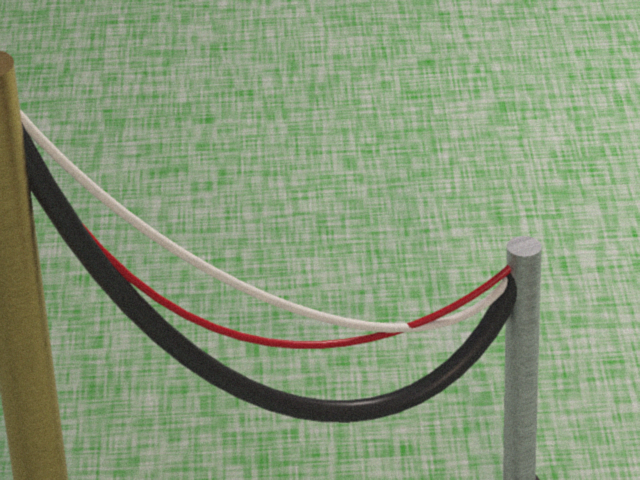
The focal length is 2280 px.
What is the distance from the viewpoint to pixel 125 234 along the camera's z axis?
1.64 m

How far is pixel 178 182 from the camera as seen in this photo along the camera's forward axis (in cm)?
168.7

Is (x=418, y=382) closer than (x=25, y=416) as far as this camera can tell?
No

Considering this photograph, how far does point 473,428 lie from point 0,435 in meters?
0.30

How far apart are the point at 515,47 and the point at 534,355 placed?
58.9 centimetres

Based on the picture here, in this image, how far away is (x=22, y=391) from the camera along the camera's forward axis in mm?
1133

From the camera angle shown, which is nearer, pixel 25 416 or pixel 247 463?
pixel 25 416

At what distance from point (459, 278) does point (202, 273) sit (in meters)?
0.18

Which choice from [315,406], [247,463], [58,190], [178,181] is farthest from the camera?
[178,181]

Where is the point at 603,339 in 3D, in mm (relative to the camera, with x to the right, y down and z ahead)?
(189, 66, 1517)

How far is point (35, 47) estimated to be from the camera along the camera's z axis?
1.85m

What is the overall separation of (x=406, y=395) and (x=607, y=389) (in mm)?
252

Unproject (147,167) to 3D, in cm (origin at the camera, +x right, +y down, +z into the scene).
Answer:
(-12.9, -5.4, 170.5)

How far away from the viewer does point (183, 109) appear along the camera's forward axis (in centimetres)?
176.9

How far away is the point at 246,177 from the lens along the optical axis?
1.69 meters

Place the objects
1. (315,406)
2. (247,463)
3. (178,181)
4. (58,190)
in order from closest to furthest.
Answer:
(58,190)
(315,406)
(247,463)
(178,181)

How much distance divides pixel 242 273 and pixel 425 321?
367 millimetres

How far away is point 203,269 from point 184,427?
32.1 cm

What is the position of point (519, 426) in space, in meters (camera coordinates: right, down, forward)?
(0.115, 0.107, 1.309)

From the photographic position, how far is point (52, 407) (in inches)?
45.21

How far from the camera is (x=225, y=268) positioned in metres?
1.60

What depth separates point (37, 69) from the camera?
1.83m
